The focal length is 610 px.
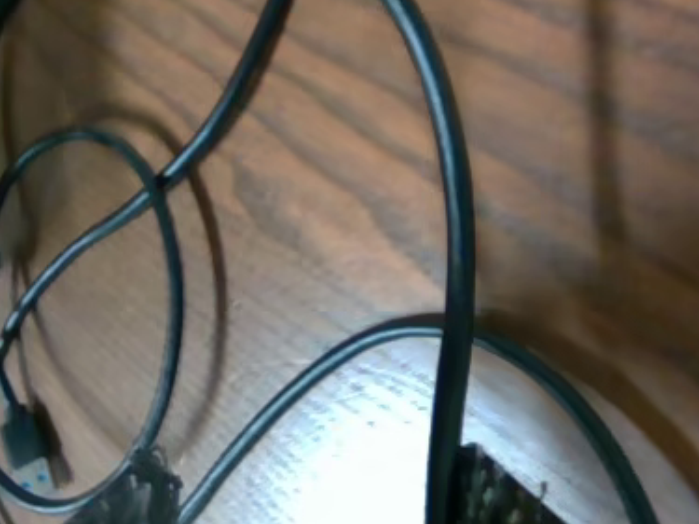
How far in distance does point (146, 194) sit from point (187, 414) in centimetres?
6.8

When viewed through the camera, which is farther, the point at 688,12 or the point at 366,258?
the point at 366,258

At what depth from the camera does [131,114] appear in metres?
0.190

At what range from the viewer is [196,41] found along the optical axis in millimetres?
178

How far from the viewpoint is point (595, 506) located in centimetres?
12.5

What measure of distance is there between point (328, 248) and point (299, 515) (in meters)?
0.071

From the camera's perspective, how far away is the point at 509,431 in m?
0.133

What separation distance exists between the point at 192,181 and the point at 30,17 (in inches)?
4.10

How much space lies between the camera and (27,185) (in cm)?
21.5

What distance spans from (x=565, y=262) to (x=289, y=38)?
91mm

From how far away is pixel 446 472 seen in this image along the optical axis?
0.091 metres

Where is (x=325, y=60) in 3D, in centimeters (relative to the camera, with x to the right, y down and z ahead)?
(-0.7, -5.1, 15.7)

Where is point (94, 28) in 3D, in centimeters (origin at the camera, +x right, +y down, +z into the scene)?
(-8.6, -7.9, 19.9)

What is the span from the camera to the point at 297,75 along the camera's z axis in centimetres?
16.1

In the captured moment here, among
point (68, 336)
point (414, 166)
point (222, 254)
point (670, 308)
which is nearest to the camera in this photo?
point (670, 308)

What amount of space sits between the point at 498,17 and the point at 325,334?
0.274 feet

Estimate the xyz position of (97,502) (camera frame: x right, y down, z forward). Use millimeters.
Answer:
(-34, 32, 77)

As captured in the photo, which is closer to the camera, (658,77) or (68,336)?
(658,77)

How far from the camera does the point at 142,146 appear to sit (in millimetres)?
187

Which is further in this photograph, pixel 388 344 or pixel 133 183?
pixel 133 183

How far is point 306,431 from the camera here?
0.516 ft

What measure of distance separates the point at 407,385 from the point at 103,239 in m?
0.114

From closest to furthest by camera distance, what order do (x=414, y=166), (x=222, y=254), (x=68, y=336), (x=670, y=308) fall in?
(x=670, y=308) → (x=414, y=166) → (x=222, y=254) → (x=68, y=336)
